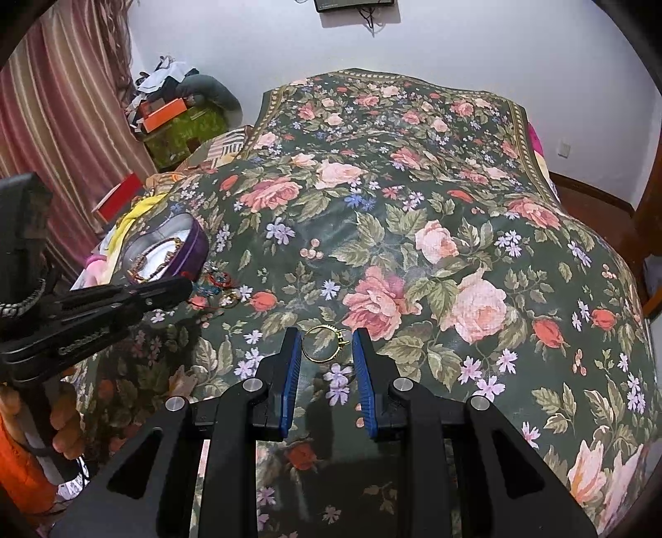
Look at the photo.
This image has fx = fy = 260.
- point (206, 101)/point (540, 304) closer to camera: point (540, 304)
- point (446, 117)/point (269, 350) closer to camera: point (269, 350)
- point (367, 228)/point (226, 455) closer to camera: point (226, 455)
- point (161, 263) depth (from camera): 8 in
